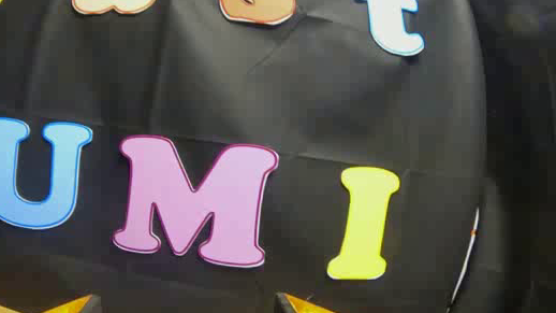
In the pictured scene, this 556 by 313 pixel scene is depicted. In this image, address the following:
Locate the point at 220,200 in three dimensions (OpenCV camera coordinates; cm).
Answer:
(-12.5, 11.1, 74.6)

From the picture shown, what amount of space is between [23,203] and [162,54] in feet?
1.83

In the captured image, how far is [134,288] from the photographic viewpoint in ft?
2.40

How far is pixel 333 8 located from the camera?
864 millimetres

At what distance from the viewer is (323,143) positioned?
805 millimetres

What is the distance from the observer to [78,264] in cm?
70.7

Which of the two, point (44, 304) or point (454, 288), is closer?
point (44, 304)

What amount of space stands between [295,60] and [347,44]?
15.8 centimetres

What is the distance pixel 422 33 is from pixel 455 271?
76.1cm

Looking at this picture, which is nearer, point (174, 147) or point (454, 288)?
point (174, 147)

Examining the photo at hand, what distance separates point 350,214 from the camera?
0.79m

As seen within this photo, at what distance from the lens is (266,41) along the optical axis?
81.6 cm

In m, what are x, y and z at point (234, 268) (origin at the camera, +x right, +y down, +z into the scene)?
(-0.090, 0.293, 0.756)

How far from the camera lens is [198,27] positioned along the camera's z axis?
782mm

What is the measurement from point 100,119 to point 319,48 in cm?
57.9

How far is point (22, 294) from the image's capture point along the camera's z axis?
0.69m

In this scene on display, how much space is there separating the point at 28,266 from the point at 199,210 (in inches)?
19.97

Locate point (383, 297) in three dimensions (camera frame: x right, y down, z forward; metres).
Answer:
(0.301, 0.407, 0.812)

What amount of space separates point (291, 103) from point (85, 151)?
507mm

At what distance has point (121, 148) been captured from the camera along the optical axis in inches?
28.55
